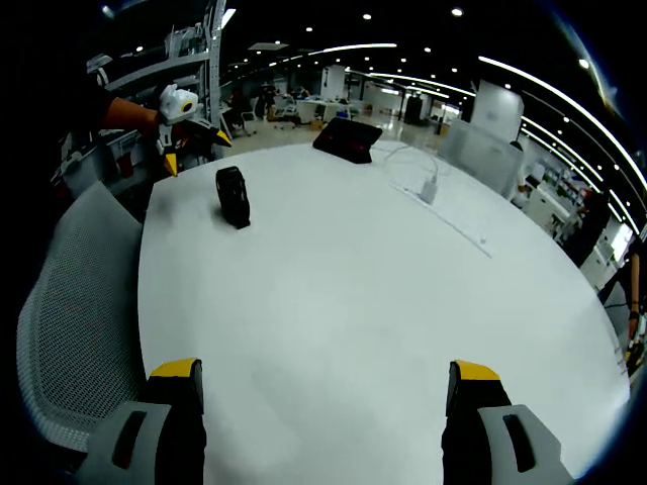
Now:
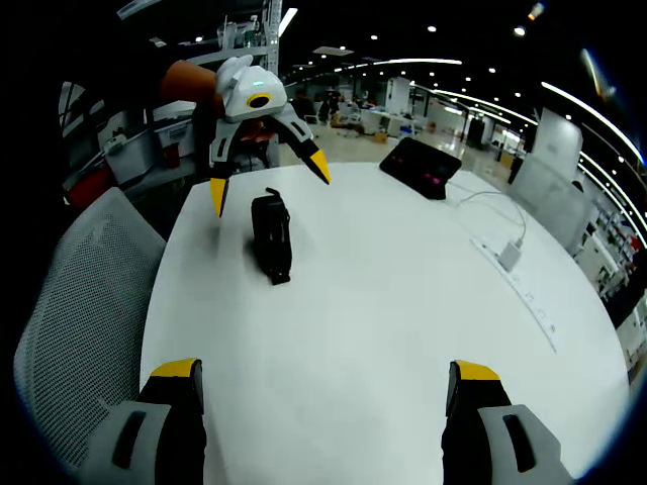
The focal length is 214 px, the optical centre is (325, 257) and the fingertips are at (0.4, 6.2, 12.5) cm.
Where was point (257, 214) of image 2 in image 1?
[220, 181]
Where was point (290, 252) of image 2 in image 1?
[248, 206]
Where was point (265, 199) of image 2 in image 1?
[226, 170]
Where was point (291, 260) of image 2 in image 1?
[249, 210]
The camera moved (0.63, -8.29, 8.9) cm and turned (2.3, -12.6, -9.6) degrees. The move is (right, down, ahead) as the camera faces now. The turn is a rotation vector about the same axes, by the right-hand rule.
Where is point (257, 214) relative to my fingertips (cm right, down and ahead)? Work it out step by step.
Same point in image 1: (220, 181)
Lens distortion: too large to triangulate
Estimated depth: about 25.2 cm
Right of the camera: about -8.4 cm
Down from the camera: about -5.3 cm
From the fingertips = (right, down, depth) - fingertips = (-8.4, -5.3, 25.2) - (0.4, 6.2, 12.5) = (-8.8, -11.5, 12.7) cm
If I closed now, would that point be between the fingertips? no
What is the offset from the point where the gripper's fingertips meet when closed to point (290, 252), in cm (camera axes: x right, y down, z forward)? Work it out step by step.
Same point in image 1: (248, 206)
Lens distortion: too large to triangulate
Estimated depth: about 27.1 cm
Right of the camera = (x - centre x) * depth / focal length = (290 - 325) * 27.1 / 214 = -4.4 cm
Down from the camera = (y - centre y) * depth / focal length = (252 - 257) * 27.1 / 214 = -0.6 cm
From the fingertips = (right, down, depth) - fingertips = (-4.4, -0.6, 27.1) - (0.4, 6.2, 12.5) = (-4.8, -6.8, 14.6) cm
If I closed now, would that point be between the fingertips? no
